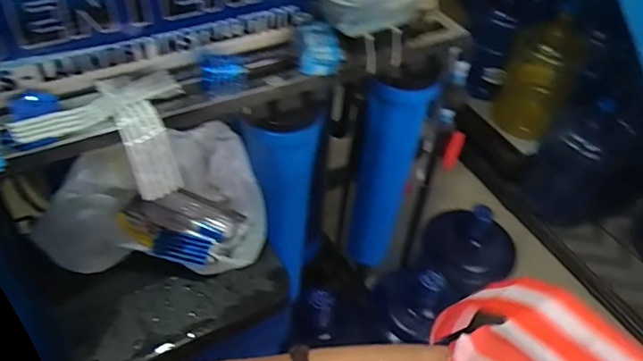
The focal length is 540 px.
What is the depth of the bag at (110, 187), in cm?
82.1
